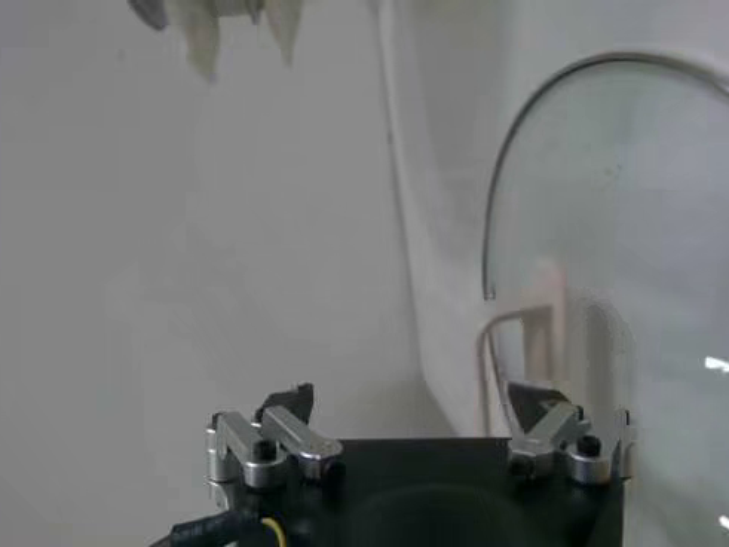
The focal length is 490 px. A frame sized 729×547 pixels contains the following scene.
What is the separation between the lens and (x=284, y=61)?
62.6 cm

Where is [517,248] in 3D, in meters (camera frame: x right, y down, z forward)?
(0.103, -0.016, 0.324)

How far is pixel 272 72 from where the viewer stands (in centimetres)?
62.5

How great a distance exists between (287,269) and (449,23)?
37.6 centimetres

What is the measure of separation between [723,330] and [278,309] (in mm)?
550

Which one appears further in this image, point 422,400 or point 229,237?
point 422,400

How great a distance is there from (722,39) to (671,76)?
0.072 feet

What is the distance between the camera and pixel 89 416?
63.4 cm

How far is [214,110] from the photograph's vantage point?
61.9 cm

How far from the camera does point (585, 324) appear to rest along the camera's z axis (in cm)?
25.7

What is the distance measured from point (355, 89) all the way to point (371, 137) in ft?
0.21

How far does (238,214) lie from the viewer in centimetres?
63.9

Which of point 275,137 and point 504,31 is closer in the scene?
point 504,31

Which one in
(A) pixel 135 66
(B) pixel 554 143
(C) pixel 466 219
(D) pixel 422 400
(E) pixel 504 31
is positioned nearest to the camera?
(B) pixel 554 143

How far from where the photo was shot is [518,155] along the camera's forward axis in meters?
0.30

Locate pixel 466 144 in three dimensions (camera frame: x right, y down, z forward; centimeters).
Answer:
(8.2, -10.1, 38.7)

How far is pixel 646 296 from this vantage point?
0.21 m

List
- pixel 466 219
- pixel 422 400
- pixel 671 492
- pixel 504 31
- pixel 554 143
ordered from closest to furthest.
pixel 671 492
pixel 554 143
pixel 504 31
pixel 466 219
pixel 422 400

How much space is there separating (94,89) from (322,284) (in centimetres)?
36.2

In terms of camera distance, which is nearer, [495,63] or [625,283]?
[625,283]

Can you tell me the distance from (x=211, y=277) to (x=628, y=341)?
528 millimetres

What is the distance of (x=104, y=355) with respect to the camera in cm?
62.9

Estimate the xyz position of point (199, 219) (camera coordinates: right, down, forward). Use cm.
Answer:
(-20.9, -6.9, 63.1)
